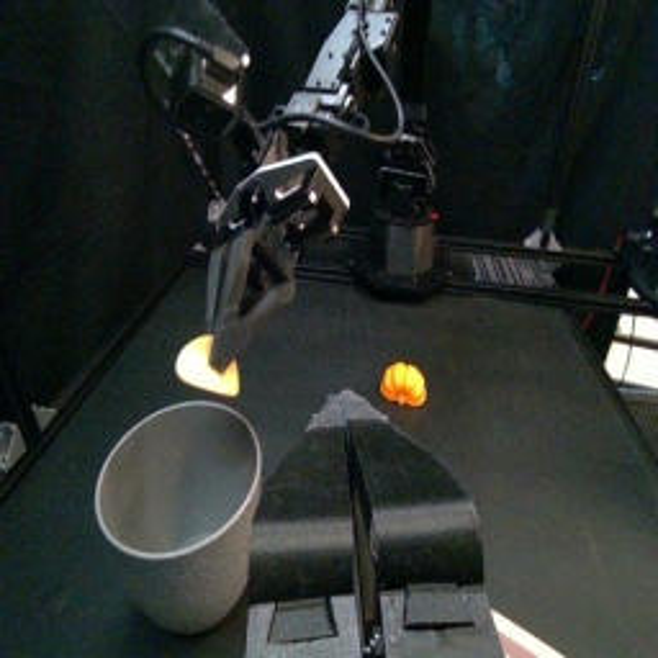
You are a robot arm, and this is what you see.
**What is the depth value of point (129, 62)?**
Roughly 28 inches.

